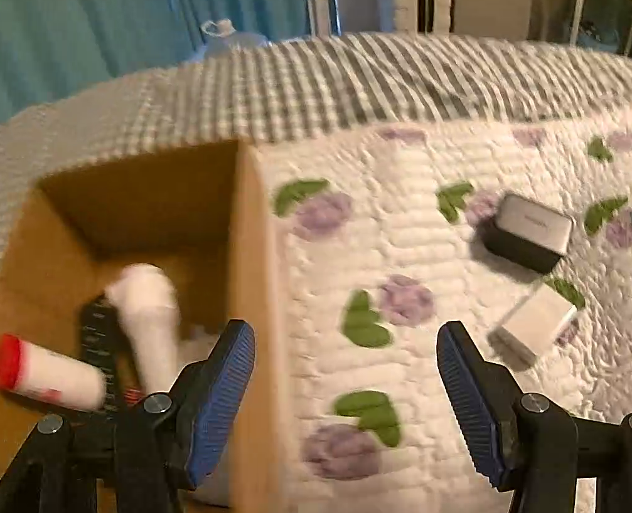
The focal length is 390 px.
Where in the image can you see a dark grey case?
(530,230)

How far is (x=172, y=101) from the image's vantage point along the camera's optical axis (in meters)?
0.423

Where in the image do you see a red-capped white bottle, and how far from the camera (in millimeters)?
(44, 374), 190 millimeters

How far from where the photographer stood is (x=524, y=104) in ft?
1.217

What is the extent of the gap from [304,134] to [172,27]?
6.446 ft

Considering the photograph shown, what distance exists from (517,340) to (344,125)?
24.9 cm

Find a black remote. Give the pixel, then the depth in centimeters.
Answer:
(97, 334), 25.8 centimeters

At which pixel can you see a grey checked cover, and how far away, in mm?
(358, 95), 372 mm

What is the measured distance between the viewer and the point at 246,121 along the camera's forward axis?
0.373m

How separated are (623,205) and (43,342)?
1.606 feet

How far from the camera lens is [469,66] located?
0.404 metres

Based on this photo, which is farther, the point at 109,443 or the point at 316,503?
the point at 316,503

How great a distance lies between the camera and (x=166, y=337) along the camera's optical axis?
0.824 ft

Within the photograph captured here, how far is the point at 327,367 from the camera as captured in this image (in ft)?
0.836

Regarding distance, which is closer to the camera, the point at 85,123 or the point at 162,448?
the point at 162,448

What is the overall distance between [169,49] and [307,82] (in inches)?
71.40

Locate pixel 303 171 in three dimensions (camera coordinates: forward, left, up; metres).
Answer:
(0.333, 0.011, 0.074)

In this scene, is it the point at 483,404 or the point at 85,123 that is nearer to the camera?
the point at 483,404

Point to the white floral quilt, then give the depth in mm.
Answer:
(421,415), 233 mm

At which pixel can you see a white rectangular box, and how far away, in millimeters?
(534, 323), 245 millimeters

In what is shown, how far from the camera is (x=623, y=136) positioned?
30.5cm

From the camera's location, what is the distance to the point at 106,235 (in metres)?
0.300

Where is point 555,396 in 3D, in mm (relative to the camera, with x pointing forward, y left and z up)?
(223, -167, -103)
